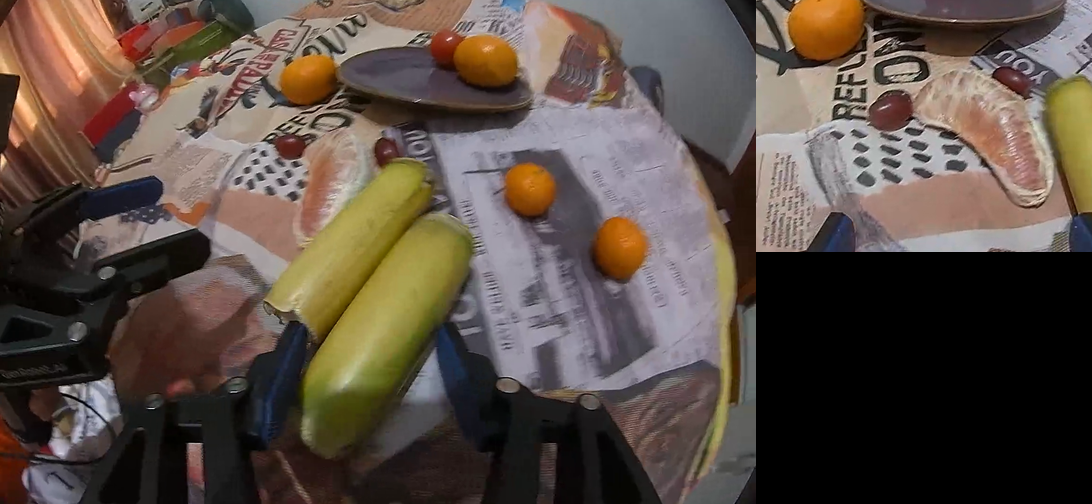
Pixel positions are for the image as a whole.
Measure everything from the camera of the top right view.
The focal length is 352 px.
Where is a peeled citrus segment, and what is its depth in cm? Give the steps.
Location: (991, 135)
Edge pixels: (976, 152), (1022, 99)
Size in the image = sqrt((1022 - 976)^2 + (152 - 99)^2) = 70 px
Actual size ≈ 4.2 cm
Depth = focal length * actual size / size in the image = 352 * 4.2 / 70 = 21.1 cm
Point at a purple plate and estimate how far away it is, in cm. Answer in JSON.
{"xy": [945, 0], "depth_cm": 31.0}
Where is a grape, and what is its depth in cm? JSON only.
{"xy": [891, 110], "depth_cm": 21.6}
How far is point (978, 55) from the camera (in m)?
0.266
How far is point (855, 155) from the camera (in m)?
0.198
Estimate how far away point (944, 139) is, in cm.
21.3
